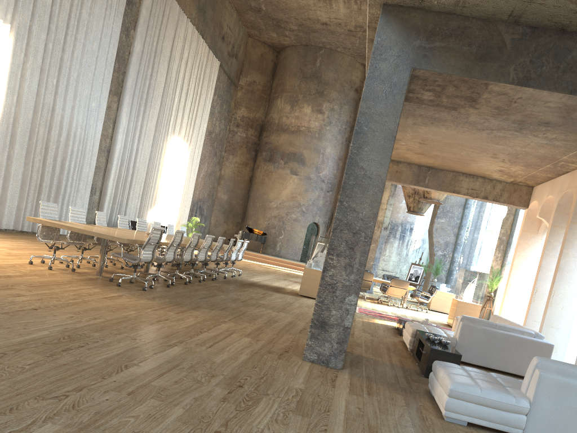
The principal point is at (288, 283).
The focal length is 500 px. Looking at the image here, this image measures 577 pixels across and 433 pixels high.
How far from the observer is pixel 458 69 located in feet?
16.6

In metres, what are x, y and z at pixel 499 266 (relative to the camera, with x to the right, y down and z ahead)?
(7.00, -0.55, 16.44)

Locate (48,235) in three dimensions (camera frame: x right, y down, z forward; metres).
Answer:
(-3.91, -0.78, 8.08)

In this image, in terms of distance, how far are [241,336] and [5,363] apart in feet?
9.55

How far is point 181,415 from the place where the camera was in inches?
125

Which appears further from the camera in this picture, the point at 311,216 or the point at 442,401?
the point at 311,216

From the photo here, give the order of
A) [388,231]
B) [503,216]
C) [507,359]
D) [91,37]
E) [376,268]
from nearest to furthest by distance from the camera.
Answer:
[507,359]
[91,37]
[376,268]
[388,231]
[503,216]

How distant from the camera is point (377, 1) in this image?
513cm

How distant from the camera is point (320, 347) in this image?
541 cm

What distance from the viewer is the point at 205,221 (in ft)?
87.7

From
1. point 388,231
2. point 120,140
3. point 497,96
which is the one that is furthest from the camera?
point 388,231

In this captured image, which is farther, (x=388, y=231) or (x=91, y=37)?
(x=388, y=231)

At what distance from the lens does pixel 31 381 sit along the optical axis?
10.4 feet

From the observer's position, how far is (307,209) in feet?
87.7

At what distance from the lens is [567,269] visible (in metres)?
9.53

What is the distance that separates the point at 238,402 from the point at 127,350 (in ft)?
4.17

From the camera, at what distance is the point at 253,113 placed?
2758 cm

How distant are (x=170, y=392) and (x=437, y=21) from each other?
4.47 m

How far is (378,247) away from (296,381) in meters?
14.8

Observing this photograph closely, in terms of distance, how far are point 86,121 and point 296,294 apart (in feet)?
25.4

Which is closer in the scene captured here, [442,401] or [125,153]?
[442,401]

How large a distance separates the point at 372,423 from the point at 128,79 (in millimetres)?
15152

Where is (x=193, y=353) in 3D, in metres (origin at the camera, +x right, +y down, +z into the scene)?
(-0.91, 0.67, 4.73)
